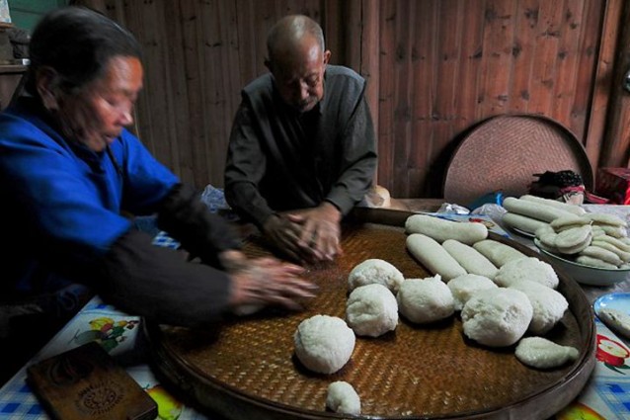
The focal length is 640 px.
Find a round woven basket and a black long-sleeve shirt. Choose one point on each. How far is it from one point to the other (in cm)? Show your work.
Round woven basket: pixel (512, 156), depth ≈ 279.8 cm
Black long-sleeve shirt: pixel (300, 148), depth ≈ 185.9 cm
Offset in the image plane ≈ 91.3 cm
Depth offset = 279.8 - 185.9 = 93.9 cm
Distance = √(offset in the image plane² + depth offset²) = √(91.3² + 93.9²) = 131.0 cm
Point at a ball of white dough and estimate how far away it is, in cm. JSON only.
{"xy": [497, 316], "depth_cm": 106.2}
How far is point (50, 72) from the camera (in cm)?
105.7
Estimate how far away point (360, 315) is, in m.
1.117
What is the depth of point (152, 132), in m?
3.006
